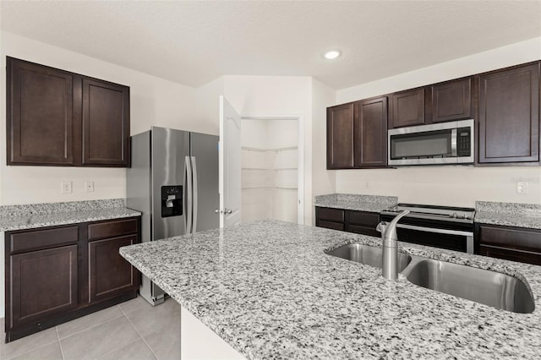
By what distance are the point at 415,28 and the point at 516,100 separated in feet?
3.56

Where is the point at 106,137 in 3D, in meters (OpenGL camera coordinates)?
(-1.65, 0.43, -2.50)

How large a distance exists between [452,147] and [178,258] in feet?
8.72

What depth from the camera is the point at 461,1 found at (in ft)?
5.89

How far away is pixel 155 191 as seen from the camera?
242 cm

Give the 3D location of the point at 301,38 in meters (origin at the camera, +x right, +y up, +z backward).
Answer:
(0.28, 1.29, -2.27)

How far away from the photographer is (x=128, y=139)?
8.74ft

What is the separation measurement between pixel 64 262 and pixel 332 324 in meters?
2.43

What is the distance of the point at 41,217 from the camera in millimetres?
2217

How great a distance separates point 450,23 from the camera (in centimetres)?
205

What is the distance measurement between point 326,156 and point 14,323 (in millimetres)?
3435

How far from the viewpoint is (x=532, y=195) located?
7.61 feet

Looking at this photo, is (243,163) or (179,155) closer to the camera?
(179,155)

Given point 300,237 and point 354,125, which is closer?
point 300,237

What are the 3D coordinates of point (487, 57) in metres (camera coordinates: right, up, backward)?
(2.20, 1.24, -2.53)

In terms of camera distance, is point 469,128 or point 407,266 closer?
point 407,266

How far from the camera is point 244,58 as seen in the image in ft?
8.76

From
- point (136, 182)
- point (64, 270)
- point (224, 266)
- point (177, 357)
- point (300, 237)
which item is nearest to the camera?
point (224, 266)

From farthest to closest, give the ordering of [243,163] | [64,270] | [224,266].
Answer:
1. [243,163]
2. [64,270]
3. [224,266]

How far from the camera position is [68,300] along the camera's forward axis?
6.96 feet

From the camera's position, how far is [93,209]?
105 inches

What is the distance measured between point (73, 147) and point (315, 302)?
2.59 m

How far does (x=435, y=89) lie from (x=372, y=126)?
0.72 m
